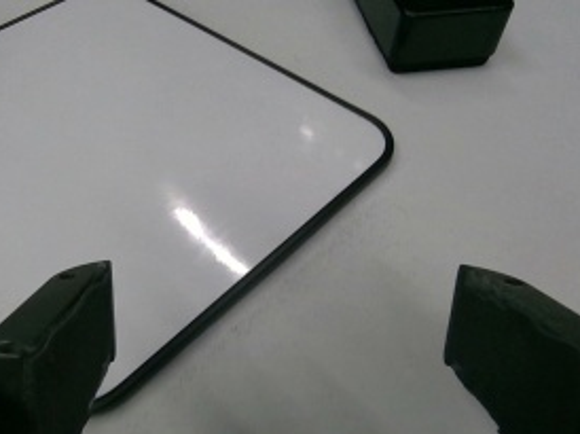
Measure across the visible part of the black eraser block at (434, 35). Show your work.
Actual size: about 5.4 cm
Endpoints: (373, 35), (500, 35)
Size in the image = 500 - 373 = 127 px
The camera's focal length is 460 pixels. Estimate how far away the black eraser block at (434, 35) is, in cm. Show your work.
Distance = focal length * actual size / size in the image = 460 * 5.4 / 127 = 19.6 cm
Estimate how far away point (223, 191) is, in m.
0.17
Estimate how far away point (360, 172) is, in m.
0.17
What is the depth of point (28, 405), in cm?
6.3
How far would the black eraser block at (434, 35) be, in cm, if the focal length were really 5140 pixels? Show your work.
Distance = focal length * actual size / size in the image = 5140 * 5.4 / 127 = 218.6 cm
